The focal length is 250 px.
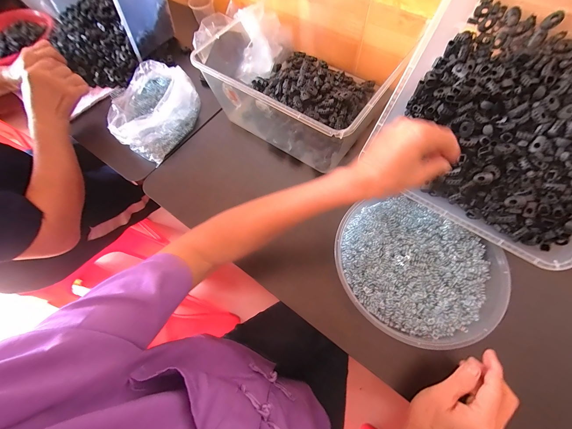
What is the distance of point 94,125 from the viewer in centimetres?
60.4

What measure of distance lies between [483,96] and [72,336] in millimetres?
519

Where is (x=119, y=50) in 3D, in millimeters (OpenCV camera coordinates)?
(-409, -403, 605)

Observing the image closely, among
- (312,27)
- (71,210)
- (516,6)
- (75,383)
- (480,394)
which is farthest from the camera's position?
(312,27)

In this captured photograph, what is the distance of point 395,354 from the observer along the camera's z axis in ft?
1.331

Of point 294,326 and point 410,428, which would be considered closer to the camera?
point 410,428

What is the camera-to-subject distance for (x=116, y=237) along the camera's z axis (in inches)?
29.74

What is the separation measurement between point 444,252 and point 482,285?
0.065m

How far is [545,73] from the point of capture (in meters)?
0.337

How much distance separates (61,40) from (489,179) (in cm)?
103.6

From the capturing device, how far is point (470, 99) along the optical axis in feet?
1.112

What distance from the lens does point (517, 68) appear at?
348 millimetres

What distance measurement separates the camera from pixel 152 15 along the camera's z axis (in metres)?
0.632

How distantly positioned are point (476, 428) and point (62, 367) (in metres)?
0.368

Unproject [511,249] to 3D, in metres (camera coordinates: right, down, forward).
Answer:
(0.303, 0.047, 0.330)

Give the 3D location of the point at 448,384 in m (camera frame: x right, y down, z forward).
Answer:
(0.183, 0.192, 0.277)

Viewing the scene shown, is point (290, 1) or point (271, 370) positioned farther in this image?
point (290, 1)

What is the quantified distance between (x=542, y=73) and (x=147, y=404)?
59.2 cm

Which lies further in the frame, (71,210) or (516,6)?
(71,210)

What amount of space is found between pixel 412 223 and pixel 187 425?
1.248 ft

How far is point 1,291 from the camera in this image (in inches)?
21.27

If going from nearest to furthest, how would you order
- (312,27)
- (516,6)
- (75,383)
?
(75,383)
(516,6)
(312,27)

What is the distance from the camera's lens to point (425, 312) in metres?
0.341
